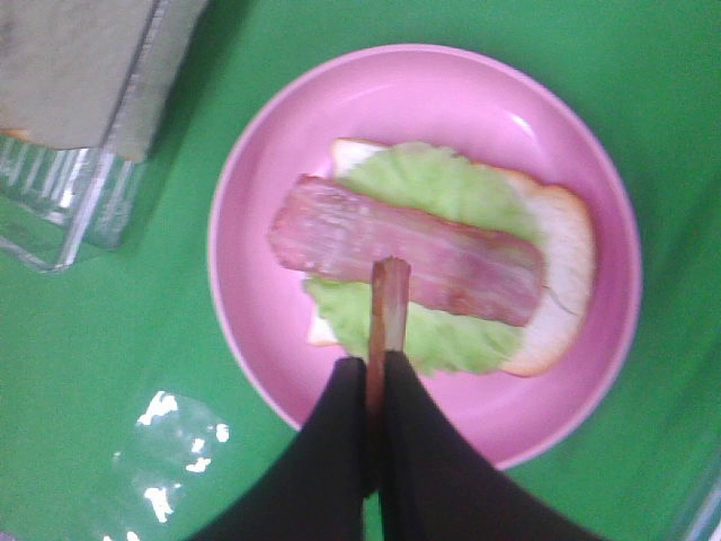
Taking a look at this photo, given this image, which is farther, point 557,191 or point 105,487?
point 105,487

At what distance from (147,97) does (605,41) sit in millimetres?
233

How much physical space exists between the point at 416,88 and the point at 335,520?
25.1 centimetres

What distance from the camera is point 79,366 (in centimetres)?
34.7

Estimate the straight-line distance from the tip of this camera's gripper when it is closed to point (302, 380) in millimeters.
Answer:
190

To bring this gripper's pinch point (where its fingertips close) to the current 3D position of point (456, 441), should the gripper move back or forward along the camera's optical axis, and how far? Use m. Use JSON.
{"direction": "back", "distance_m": 0.037}

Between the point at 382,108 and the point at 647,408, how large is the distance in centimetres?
20.3

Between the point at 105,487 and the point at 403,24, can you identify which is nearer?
the point at 403,24

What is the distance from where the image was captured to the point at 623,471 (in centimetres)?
29.1

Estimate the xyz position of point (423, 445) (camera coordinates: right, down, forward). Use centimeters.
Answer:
(0.9, 2.8, 8.2)

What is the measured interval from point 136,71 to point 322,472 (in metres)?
0.251

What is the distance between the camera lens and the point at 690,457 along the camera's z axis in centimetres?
28.4

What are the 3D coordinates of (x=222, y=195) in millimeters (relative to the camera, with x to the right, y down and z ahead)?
(-70, -27, 286)

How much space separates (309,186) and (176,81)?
4.43 inches

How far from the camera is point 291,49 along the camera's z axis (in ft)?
1.018

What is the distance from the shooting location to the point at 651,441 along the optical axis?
28.7 centimetres

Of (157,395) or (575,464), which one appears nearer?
(575,464)

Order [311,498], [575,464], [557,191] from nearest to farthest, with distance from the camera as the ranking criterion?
[311,498]
[557,191]
[575,464]

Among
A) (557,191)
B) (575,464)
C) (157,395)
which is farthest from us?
(157,395)

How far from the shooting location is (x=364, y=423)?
99mm

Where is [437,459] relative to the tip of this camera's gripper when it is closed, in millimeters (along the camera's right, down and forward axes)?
(10, -2, -42)

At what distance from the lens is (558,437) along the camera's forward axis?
0.264 meters

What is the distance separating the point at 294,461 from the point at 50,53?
0.705ft

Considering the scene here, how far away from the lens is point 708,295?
279 mm

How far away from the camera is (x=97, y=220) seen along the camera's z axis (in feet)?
1.075

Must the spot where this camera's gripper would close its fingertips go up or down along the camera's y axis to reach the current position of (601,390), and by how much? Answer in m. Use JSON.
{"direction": "down", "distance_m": 0.033}

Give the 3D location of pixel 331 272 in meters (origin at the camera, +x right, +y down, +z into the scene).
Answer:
(-0.014, 0.011, 0.279)
